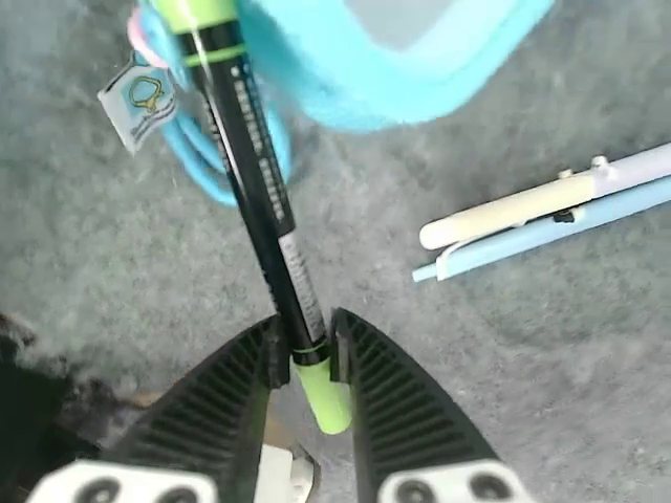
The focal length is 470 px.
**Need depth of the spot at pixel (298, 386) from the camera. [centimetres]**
25.6 centimetres

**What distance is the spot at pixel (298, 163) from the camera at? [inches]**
8.2 inches

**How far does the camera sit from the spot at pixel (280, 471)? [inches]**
9.9 inches

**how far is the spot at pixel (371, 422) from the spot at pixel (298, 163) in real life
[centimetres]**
13.6 centimetres

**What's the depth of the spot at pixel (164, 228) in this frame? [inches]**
8.7 inches

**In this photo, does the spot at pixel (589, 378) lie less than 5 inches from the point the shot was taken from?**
No

